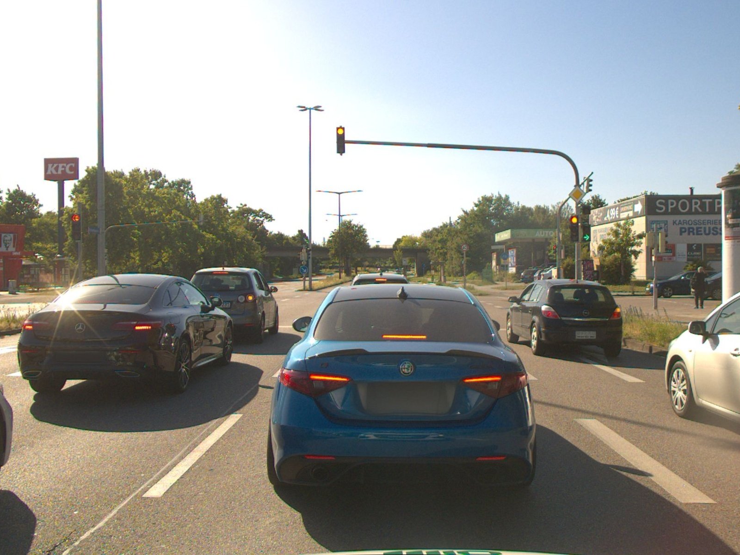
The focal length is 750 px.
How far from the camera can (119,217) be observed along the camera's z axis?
234 ft

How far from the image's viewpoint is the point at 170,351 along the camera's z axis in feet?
29.0

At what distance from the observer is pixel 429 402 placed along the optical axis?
455 cm

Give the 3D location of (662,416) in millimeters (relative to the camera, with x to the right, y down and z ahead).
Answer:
(3260, 1483, 8192)

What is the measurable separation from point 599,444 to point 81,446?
15.3ft

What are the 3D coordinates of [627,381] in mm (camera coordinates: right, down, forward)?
(3782, 1460, 10815)

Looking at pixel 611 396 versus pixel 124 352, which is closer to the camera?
pixel 124 352

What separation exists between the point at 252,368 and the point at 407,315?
785 centimetres

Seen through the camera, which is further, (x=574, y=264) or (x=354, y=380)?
(x=574, y=264)

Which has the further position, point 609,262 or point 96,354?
point 609,262

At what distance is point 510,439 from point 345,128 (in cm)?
2054

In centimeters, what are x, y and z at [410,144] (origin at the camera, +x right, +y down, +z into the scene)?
(136, -418, 2462)

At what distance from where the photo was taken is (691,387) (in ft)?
26.4

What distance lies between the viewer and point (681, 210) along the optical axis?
54.6 meters

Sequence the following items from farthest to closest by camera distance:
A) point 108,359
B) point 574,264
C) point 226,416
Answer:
1. point 574,264
2. point 108,359
3. point 226,416

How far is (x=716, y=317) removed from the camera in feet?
25.6

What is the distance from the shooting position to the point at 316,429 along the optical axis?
4.63 m

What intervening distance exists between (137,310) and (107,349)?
1.76 ft

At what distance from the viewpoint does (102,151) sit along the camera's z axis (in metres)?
25.9

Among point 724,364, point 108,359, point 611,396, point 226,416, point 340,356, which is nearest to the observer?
point 340,356

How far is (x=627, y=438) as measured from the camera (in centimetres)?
708

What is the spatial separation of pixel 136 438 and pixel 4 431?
1.94m

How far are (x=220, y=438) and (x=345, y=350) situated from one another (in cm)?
276
